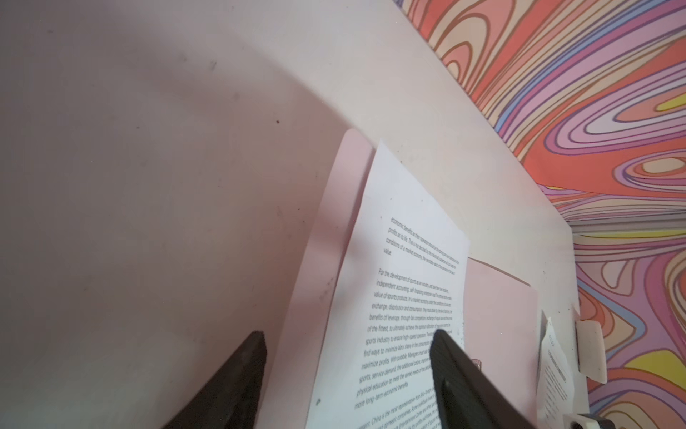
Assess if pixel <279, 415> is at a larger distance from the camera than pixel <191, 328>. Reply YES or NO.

YES

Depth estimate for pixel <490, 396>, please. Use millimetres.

63 millimeters

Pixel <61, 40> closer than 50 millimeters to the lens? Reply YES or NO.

NO

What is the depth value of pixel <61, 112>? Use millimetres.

95 millimeters

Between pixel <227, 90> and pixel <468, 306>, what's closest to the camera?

Pixel <227, 90>

